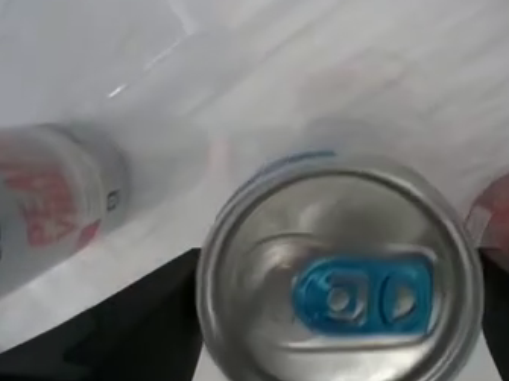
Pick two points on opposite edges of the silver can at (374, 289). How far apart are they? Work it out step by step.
Real span ≈ 5.3 cm
Endpoints: (198, 289), (482, 289)
Apparent span = 482 - 198 = 284 px
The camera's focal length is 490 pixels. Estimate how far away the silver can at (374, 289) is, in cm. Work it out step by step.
Depth = focal length × real span / apparent span = 490 × 5.3 / 284 = 9.1 cm
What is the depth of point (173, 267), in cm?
9.2
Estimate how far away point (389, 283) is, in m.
0.088
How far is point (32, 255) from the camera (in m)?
0.155
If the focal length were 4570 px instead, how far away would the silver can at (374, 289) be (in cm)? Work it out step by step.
Depth = focal length × real span / apparent span = 4570 × 5.3 / 284 = 85.3 cm
